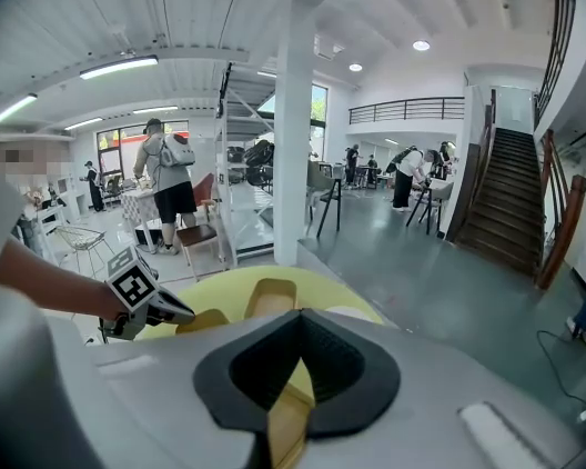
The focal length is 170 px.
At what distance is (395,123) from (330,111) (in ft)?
9.05

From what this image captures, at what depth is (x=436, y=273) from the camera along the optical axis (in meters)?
1.18

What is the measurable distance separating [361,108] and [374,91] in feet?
3.08

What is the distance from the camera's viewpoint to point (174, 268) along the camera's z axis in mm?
1582

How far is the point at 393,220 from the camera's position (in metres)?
2.39

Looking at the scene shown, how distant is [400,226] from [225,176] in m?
2.34

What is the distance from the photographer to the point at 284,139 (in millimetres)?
1219

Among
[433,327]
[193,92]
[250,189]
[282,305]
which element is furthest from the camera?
[193,92]

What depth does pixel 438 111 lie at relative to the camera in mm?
3573

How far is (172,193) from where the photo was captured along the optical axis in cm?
163.6

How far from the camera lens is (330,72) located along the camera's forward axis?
4.82m

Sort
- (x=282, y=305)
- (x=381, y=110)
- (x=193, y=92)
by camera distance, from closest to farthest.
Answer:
(x=282, y=305), (x=193, y=92), (x=381, y=110)

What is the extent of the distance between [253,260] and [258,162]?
1013 mm

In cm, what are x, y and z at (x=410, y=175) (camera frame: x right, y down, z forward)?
(221.4, -111.8, 265.8)

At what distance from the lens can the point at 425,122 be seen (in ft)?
13.31

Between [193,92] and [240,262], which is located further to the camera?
[193,92]

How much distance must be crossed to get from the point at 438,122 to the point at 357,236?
5669 millimetres

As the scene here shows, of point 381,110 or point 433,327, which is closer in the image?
point 433,327

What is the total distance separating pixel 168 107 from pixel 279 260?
4.85 meters

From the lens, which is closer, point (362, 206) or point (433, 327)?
point (433, 327)

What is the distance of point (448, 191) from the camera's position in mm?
1633

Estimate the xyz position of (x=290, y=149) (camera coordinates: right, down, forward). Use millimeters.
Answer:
(-27, -691, 1273)

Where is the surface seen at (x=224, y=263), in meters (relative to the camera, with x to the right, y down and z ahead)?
(-0.695, 0.302, 1.648)
